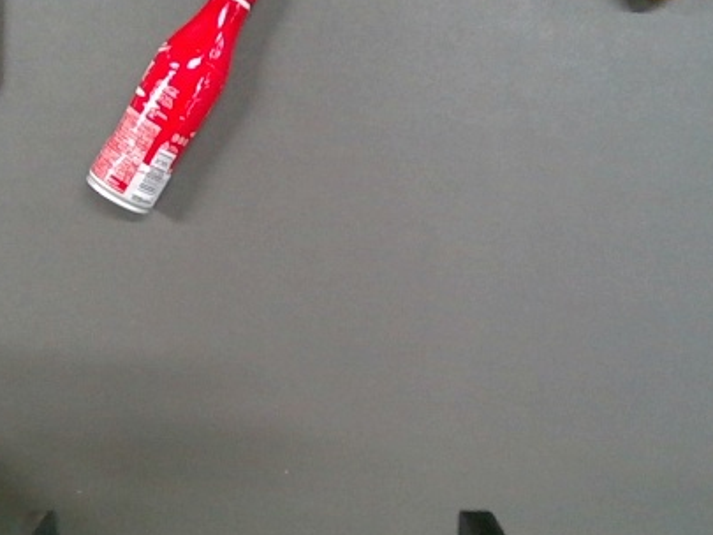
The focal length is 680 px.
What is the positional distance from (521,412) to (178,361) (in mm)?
278

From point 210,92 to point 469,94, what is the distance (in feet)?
0.619

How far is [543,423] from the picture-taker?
551mm

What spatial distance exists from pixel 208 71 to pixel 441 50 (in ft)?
0.557

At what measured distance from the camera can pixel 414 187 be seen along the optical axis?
52.1 centimetres

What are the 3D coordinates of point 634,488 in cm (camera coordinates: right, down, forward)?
(22.3, 17.9, 56.1)

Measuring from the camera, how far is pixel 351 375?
1.777 ft

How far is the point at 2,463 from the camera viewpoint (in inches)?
21.49

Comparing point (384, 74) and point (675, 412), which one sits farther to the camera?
point (675, 412)

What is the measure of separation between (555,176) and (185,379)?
327 millimetres

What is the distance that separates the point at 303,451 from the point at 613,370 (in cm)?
25.3

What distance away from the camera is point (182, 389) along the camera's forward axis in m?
0.540

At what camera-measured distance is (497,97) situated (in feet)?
1.685

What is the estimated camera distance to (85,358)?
534 millimetres

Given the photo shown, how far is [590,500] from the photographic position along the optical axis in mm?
562

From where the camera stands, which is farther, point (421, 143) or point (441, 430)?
point (441, 430)

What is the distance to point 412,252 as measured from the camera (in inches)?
20.80

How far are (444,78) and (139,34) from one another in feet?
0.751

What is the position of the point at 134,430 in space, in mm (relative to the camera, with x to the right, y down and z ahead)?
(-184, 135, 544)

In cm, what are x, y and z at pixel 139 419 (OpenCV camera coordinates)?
(-17.9, 12.6, 54.3)

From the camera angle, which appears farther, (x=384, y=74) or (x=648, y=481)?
(x=648, y=481)
